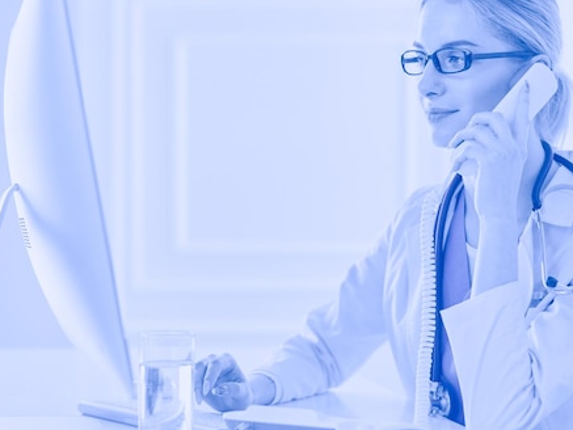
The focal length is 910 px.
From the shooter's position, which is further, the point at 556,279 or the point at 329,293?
the point at 329,293

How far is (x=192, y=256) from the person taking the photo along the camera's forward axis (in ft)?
9.94

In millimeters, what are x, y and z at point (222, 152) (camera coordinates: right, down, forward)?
(-215, -209, 3041)

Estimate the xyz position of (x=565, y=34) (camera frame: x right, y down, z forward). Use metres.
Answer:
(0.88, -0.57, 2.85)

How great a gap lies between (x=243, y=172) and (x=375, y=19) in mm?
684

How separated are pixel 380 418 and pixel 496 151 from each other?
1.49ft

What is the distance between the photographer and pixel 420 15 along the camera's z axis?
1.66 m

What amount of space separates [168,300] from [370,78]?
1009mm

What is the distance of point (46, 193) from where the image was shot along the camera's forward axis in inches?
41.7

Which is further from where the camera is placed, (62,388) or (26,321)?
(26,321)

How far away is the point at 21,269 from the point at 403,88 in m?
1.39

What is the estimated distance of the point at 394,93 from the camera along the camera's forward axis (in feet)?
10.1

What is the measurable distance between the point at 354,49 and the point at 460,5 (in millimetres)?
1479

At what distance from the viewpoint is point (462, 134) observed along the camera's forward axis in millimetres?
1459

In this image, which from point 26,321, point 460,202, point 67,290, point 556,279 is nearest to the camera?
point 67,290

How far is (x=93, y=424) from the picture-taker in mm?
1139

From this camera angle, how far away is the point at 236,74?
9.95 ft

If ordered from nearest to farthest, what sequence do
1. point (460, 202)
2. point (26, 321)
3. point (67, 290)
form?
point (67, 290)
point (460, 202)
point (26, 321)

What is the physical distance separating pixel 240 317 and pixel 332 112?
29.9 inches

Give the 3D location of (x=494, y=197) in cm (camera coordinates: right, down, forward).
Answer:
(33, -3, 142)

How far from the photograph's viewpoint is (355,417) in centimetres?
129

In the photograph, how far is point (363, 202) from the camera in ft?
10.1

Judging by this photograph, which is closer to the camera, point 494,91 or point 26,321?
point 494,91
